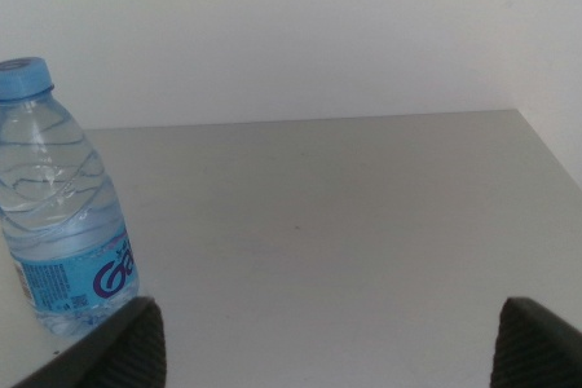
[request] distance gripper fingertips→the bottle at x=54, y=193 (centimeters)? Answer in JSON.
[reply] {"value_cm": 23.4}
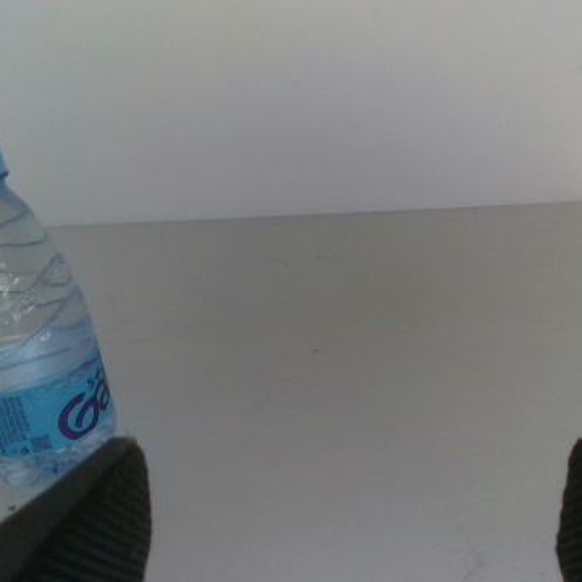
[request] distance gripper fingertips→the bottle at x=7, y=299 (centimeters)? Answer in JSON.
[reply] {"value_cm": 23.1}
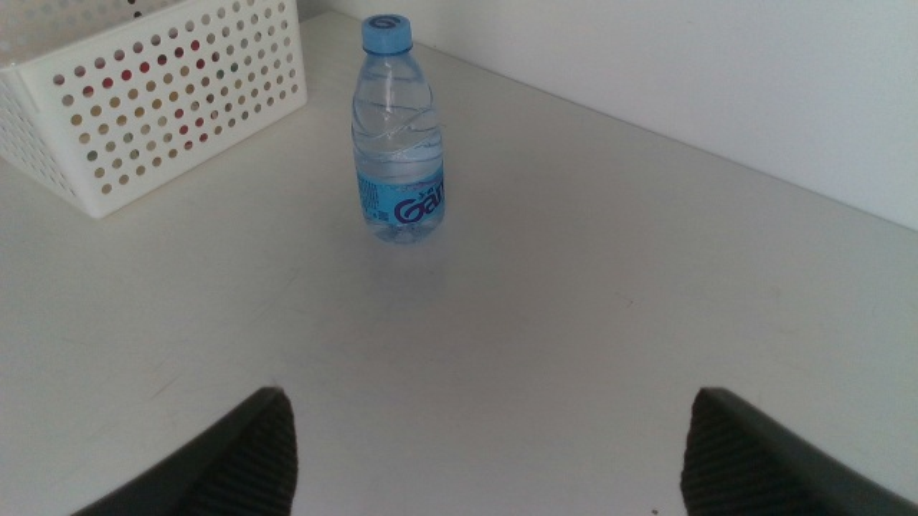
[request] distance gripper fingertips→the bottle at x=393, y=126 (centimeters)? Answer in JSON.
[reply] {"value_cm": 34.5}
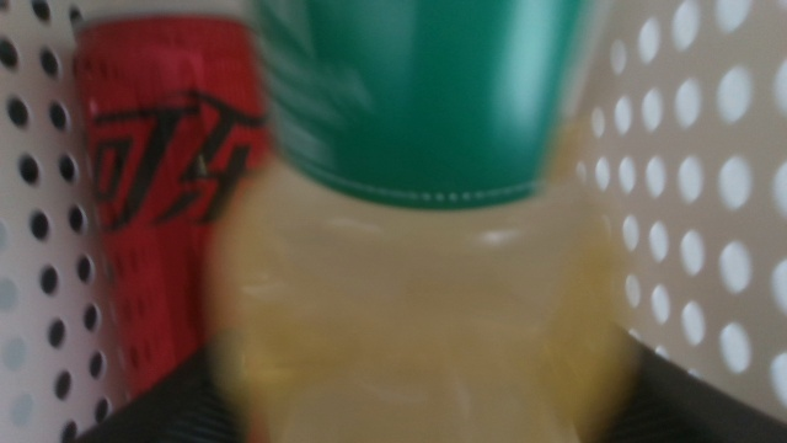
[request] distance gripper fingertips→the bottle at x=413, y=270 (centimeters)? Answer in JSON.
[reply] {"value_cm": 11.6}
